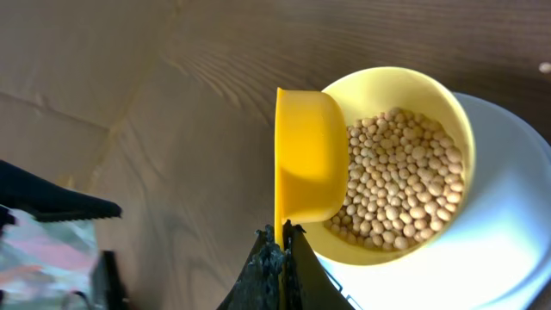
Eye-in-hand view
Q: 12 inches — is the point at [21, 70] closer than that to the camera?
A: Nope
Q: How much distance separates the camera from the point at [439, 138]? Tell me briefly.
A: About 6.6 inches from the camera.
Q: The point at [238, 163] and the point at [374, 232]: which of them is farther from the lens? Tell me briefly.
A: That's the point at [238, 163].
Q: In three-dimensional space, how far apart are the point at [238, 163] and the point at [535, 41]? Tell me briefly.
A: The distance is about 12.0 inches.
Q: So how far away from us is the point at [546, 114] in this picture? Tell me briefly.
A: Maybe 6.9 inches.
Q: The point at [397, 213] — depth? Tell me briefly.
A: Roughly 6.6 inches from the viewpoint.
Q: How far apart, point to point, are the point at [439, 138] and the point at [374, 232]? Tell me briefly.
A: Close to 2.7 inches.
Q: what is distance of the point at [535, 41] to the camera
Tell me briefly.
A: Somewhere near 7.5 inches.
